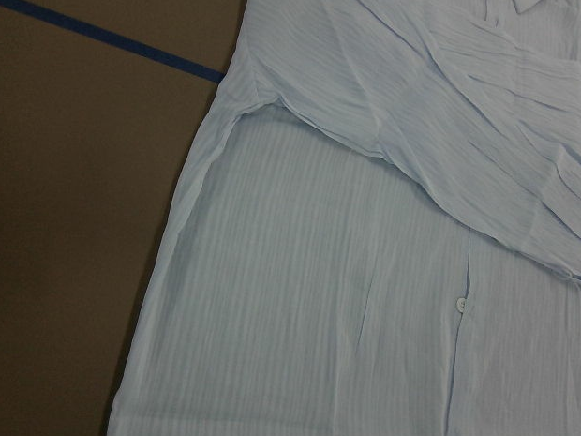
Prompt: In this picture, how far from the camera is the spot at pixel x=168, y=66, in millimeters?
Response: The depth is 319 millimeters.

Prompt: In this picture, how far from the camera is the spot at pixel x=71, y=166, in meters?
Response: Around 0.282 meters.

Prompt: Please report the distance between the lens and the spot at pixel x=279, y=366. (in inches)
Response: 11.8 inches from the camera.

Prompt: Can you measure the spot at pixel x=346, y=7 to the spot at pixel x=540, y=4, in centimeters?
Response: That's roughly 25.7 centimeters.

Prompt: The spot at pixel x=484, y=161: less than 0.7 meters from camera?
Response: yes

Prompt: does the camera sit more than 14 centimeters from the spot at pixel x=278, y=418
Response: yes

